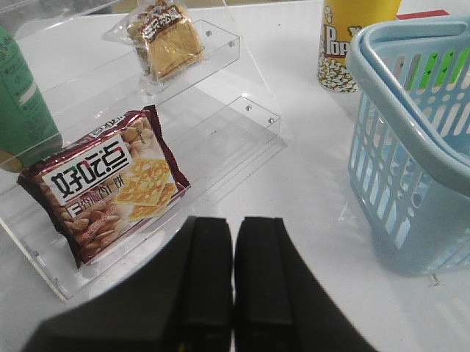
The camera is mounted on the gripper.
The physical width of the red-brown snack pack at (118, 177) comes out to 5.4 inches.
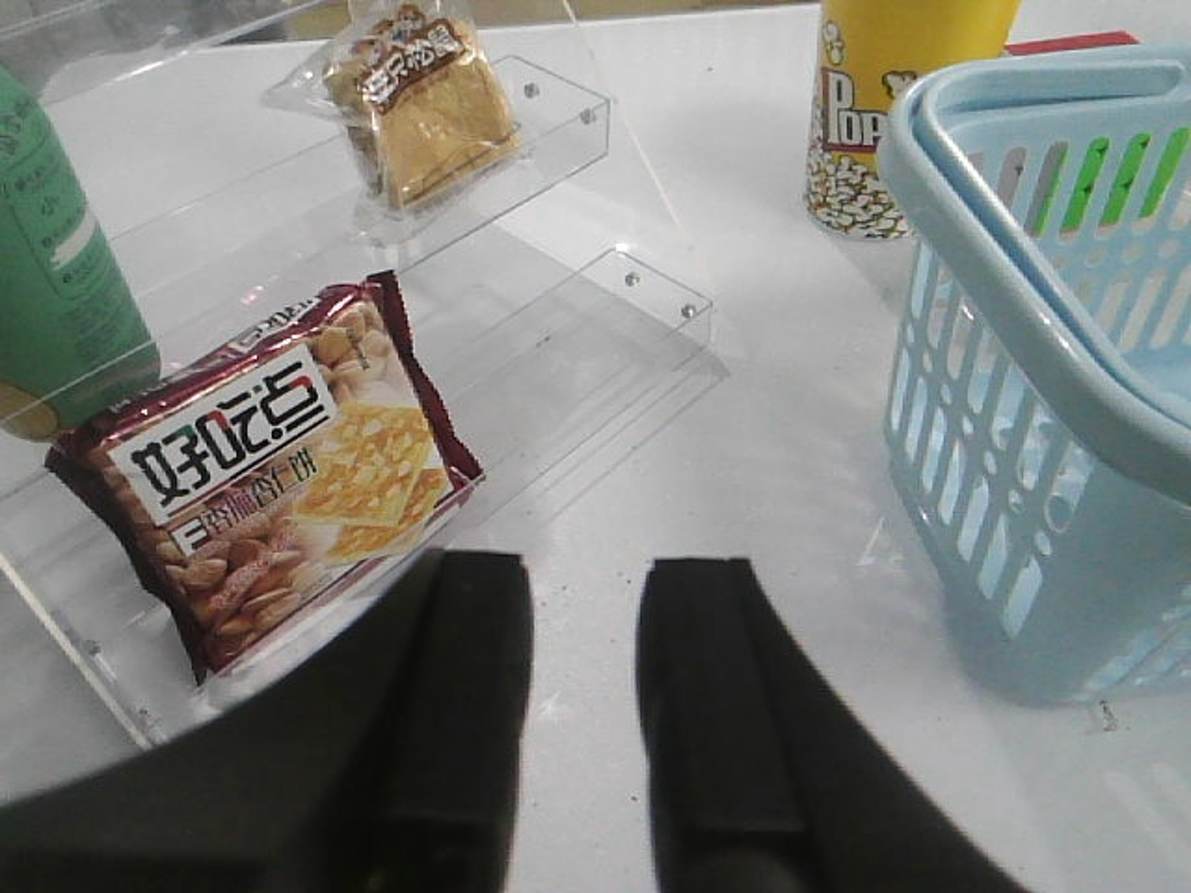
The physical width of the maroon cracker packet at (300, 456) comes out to 5.4 inches.
